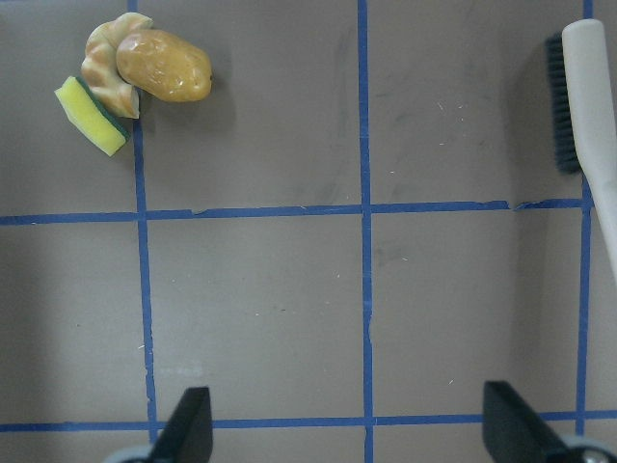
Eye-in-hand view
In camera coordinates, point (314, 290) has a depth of 0.492 metres.
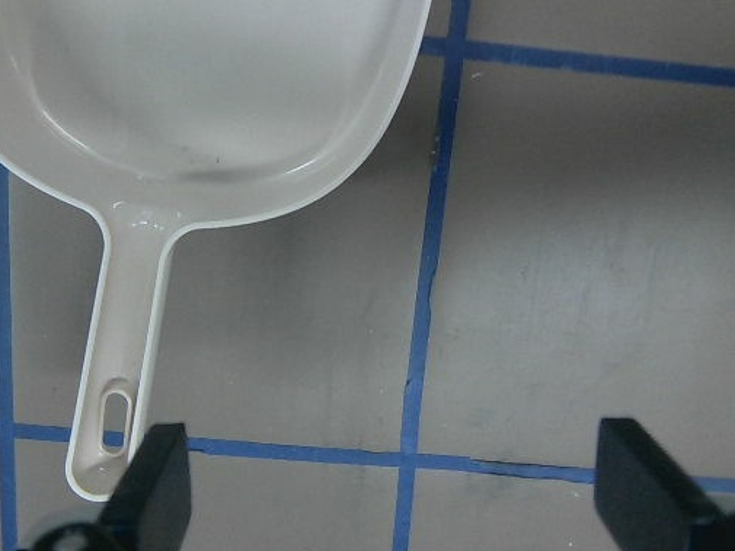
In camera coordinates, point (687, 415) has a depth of 0.419 metres.
